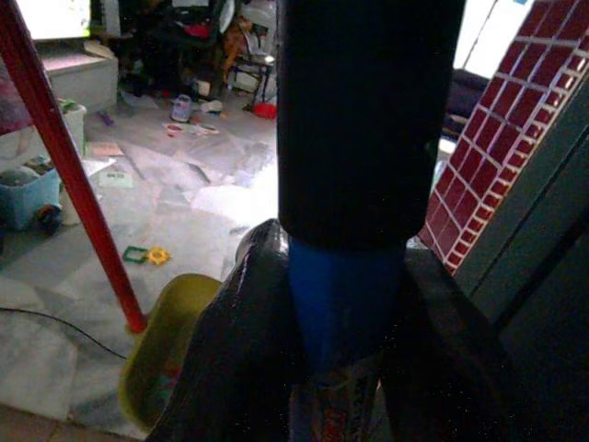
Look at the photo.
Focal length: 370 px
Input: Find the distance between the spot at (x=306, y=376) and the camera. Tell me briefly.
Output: The camera sees the spot at (x=306, y=376) at a depth of 0.073 meters.
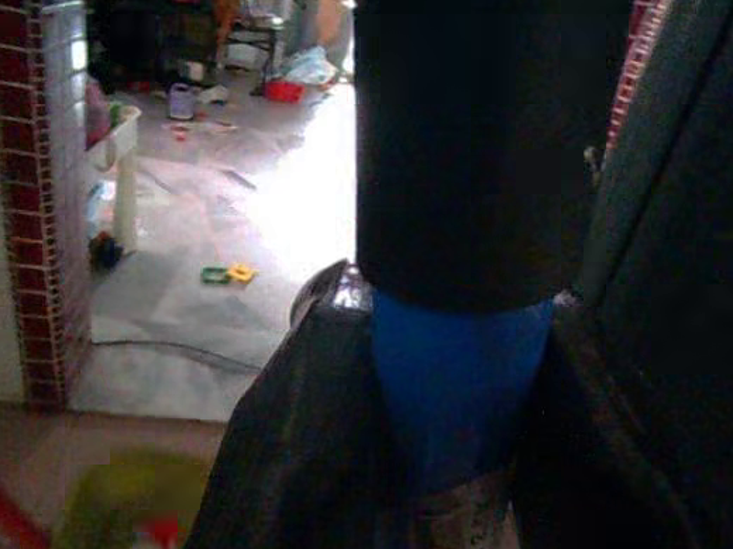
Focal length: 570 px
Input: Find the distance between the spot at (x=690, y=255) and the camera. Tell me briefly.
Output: The camera sees the spot at (x=690, y=255) at a depth of 0.992 meters.
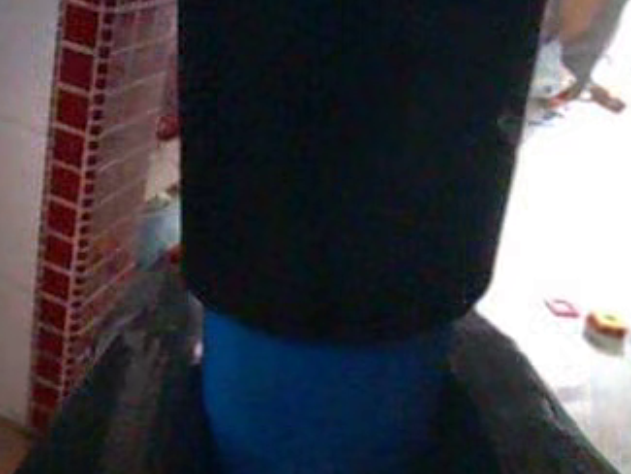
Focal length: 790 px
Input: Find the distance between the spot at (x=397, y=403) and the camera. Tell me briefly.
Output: The camera sees the spot at (x=397, y=403) at a depth of 0.064 meters.
